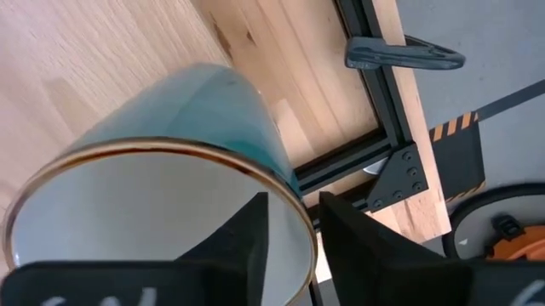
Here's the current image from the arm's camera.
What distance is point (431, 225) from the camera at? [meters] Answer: 0.33 meters, roughly.
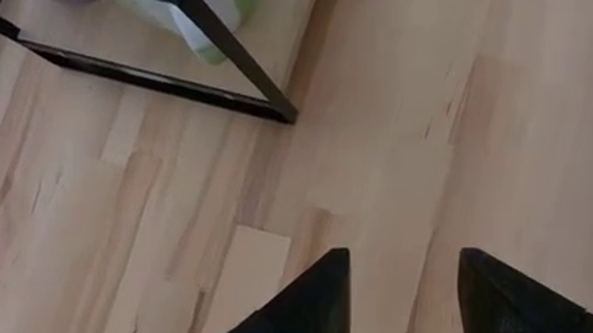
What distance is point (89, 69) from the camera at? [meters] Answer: 0.40 meters, roughly.
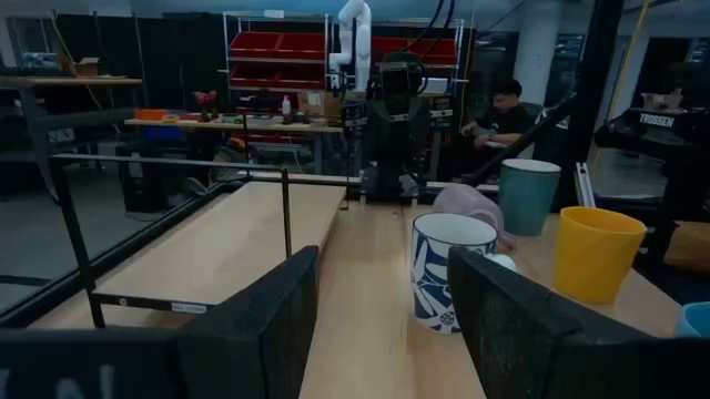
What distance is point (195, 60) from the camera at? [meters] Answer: 4.14 meters, roughly.
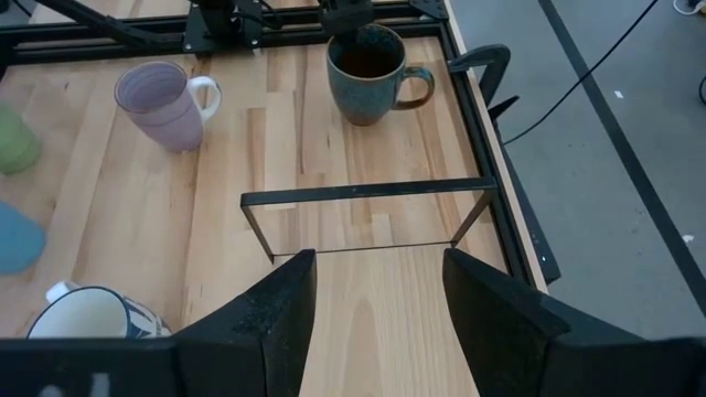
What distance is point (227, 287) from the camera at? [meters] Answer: 0.42 meters, roughly.
